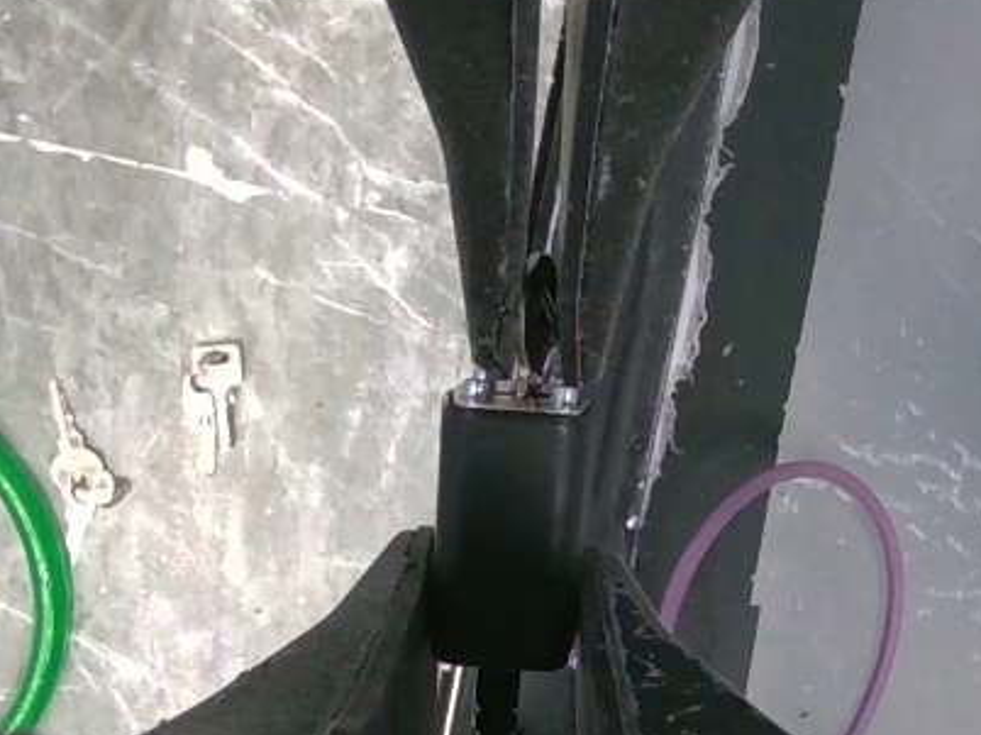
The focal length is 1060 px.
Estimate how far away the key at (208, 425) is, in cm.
41.9
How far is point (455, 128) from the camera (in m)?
0.099
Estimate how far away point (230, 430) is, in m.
0.417
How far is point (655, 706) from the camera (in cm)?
8.8
